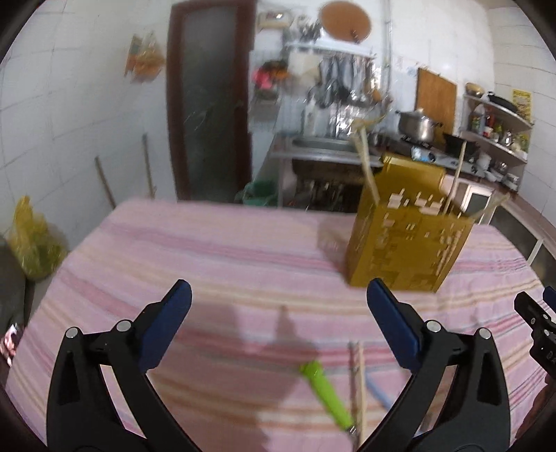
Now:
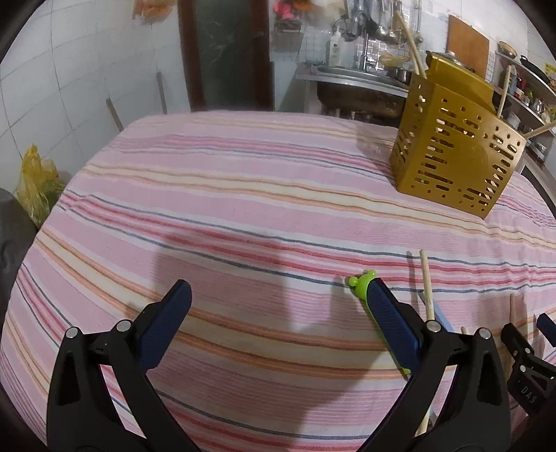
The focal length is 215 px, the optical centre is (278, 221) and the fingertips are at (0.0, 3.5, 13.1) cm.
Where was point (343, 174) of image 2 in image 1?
[301, 277]
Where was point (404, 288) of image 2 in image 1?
[343, 371]
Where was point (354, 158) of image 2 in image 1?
[312, 258]
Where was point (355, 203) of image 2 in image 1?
[309, 304]
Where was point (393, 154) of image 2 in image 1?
[348, 250]
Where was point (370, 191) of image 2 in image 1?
[323, 291]
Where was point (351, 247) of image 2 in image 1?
[302, 341]
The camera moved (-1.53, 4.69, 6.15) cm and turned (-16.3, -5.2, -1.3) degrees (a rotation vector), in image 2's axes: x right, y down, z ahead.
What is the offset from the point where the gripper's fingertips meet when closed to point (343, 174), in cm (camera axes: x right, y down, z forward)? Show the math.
Same point in image 1: (301, 277)
Lens distortion: too large to triangulate
Depth ≈ 22.7 cm
Right of the camera ≈ 7.3 cm
Down from the camera ≈ -5.2 cm
Offset = (right, down, depth) - fingertips = (7.3, -5.2, 22.7) - (0.0, 3.5, 13.1) = (7.3, -8.7, 9.6) cm
Between the fingers? no
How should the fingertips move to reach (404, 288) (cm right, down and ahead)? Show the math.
Same point in image 1: (343, 371)
Lens distortion: too large to triangulate
Depth ≈ 13.7 cm
Right of the camera ≈ 9.6 cm
Down from the camera ≈ 5.1 cm
Offset = (right, down, depth) - fingertips = (9.6, 5.1, 13.7) - (0.0, 3.5, 13.1) = (9.6, 1.6, 0.6) cm
Between the fingers? no
